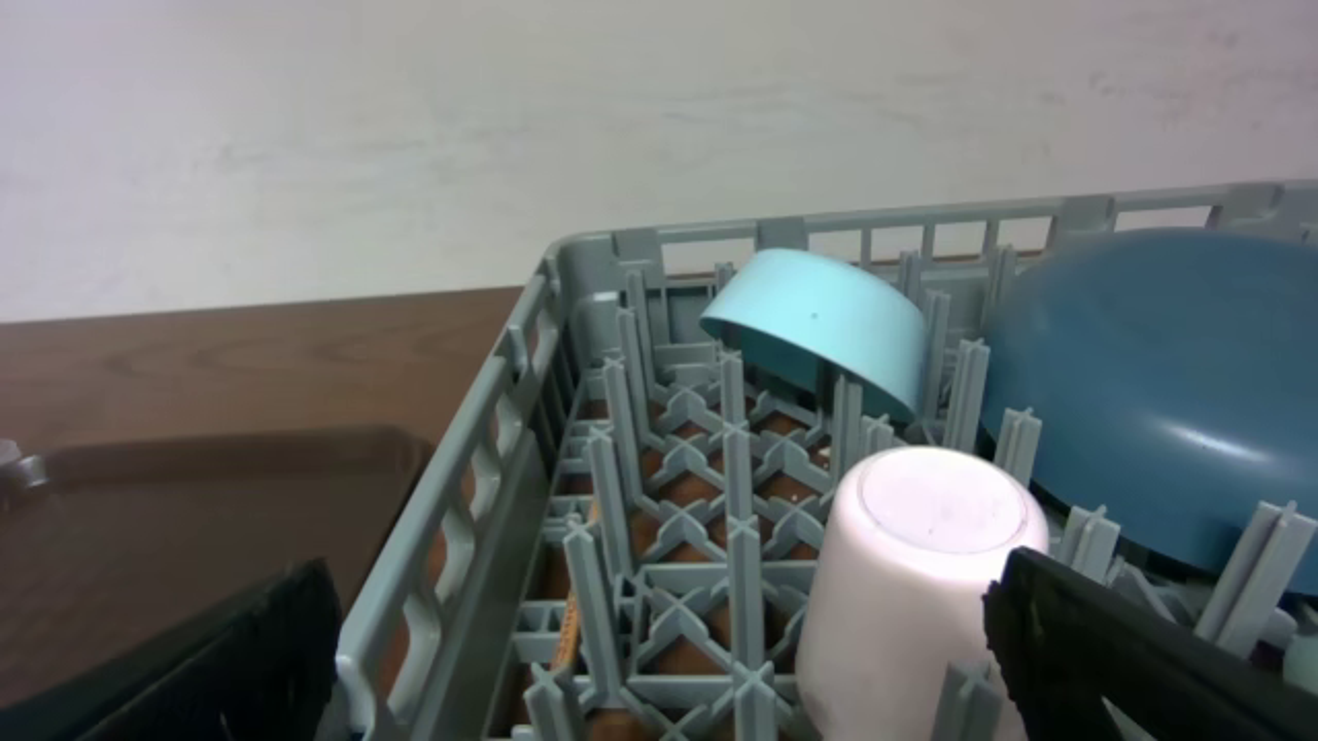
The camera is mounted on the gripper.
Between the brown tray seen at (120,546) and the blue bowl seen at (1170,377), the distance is 51.7 centimetres.
